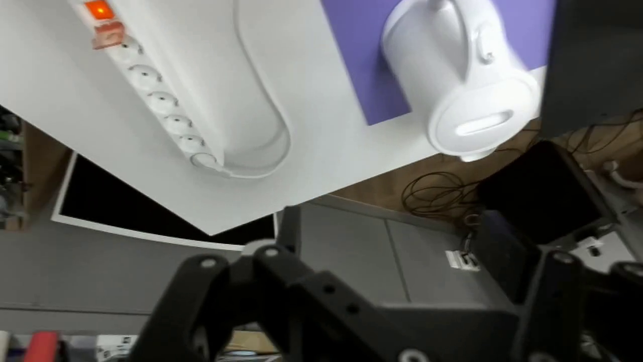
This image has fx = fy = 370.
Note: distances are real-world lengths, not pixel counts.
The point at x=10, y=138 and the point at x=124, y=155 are 67 cm apart.
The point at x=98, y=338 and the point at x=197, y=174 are 61 cm apart.
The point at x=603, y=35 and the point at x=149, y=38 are 64 cm apart.
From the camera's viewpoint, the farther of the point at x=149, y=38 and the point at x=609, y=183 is the point at x=609, y=183.
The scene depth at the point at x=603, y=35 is 56 cm.
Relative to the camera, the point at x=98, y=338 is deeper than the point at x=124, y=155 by 34 cm.
